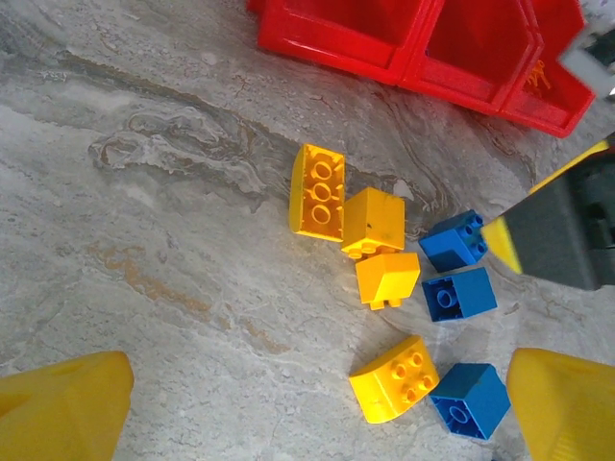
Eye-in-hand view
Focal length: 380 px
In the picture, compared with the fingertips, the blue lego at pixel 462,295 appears higher.
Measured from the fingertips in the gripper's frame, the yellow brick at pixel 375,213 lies 0.039 m to the right, 0.026 m down and 0.164 m forward.
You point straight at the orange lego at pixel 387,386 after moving 0.044 m to the right and 0.115 m down.
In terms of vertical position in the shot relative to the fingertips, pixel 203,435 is further down.
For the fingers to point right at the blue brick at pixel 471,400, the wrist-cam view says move down.
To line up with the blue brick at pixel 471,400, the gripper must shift right.
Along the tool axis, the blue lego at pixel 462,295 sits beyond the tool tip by 0.155 m.
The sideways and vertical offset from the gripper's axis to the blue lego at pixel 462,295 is 0.105 m to the right and 0.086 m down.
